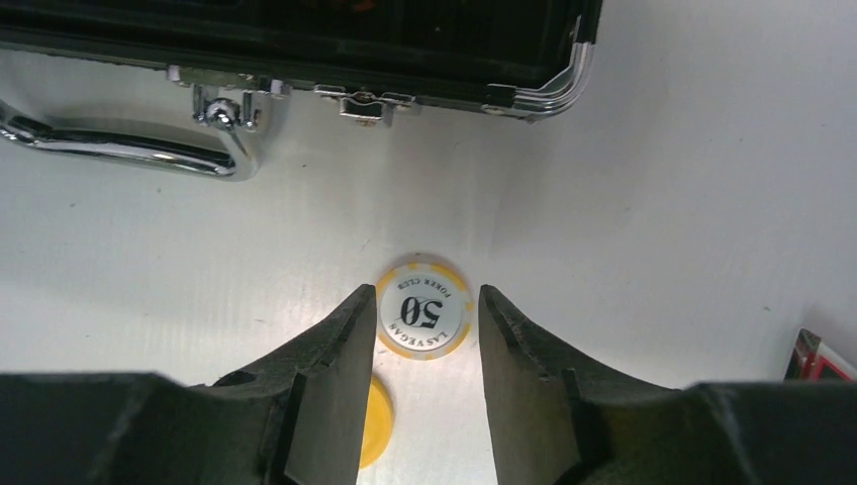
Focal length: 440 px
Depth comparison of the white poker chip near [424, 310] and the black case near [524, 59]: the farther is the white poker chip.
